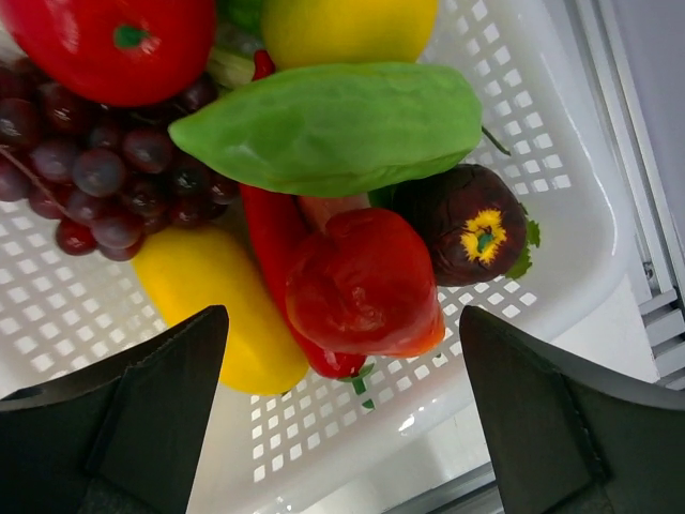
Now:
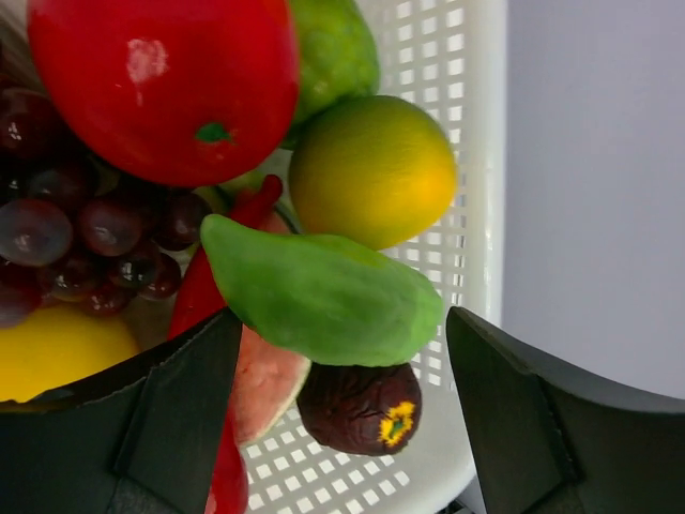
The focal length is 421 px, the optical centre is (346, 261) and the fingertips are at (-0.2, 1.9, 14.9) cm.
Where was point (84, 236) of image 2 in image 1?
[133, 163]
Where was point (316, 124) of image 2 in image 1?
out of view
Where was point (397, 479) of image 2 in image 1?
[522, 302]
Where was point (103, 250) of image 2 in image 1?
[150, 168]
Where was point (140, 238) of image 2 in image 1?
[172, 150]
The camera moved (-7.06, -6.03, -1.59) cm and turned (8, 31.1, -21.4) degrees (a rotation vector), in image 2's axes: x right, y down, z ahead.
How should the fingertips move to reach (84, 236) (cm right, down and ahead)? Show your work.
Same point in image 1: (133, 163)
Lens distortion: small
Corrected for the turn = (133, 163) rotated by (-8, -31.1, 21.4) degrees = (-200, 21)
Parallax in x = -200 − 84 = -284 px
Pixels from centre = -200 − 346 = -546 px
Depth = (focal length × move right − pixels from centre × move ahead) ÷ parallax = (421 × (-7.06) − (-546) × (-1.59)) ÷ (-284) = (-2972.26 − 868.14) ÷ (-284) = -3840.4 ÷ (-284) = 13.5 cm
Right of the camera = (x − centre x) × depth ÷ focal length = (84 − 346) × 13.5 ÷ 421 = -8.4 cm
Down from the camera = (y − centre y) × depth ÷ focal length = (236 − 261) × 13.5 ÷ 421 = -0.8 cm
Offset = (right, down, depth) − fingertips = (-8.4, -0.8, 13.5) − (-0.2, 1.9, 14.9) = (-8.2, -2.7, -1.4) cm
Between the fingers? no
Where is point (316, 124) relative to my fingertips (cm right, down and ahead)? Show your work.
Same point in image 1: out of view, so can't triangulate
Depth ≈ 17.7 cm
Right of the camera = (x − centre x) × depth ÷ focal length = (316 − 346) × 17.7 ÷ 421 = -1.3 cm
Down from the camera = (y − centre y) × depth ÷ focal length = (124 − 261) × 17.7 ÷ 421 = -5.8 cm
Offset = (right, down, depth) − fingertips = (-1.3, -5.8, 17.7) − (-0.2, 1.9, 14.9) = (-1.1, -7.7, 2.8) cm
Between the fingers? no
